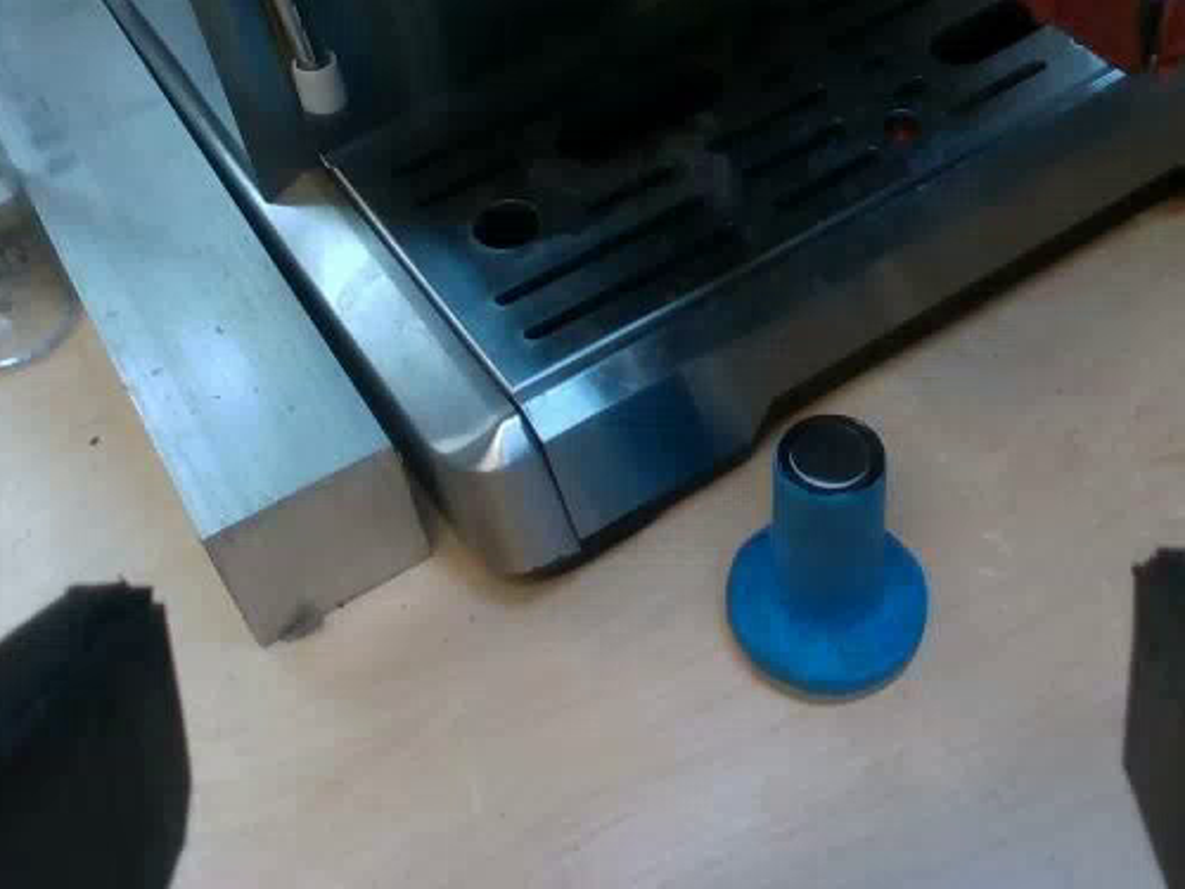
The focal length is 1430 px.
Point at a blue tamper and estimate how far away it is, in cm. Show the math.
Location: (828, 558)
Opposite edges: (733, 557), (916, 557)
Size in the image = 916 − 733 = 183 px
Actual size ≈ 4.6 cm
Distance = focal length × actual size / size in the image = 1430 × 4.6 / 183 = 35.9 cm
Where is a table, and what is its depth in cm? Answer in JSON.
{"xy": [553, 747], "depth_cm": 35.6}
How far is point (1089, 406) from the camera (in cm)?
40.7
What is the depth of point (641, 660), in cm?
36.9
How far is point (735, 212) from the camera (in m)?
0.393
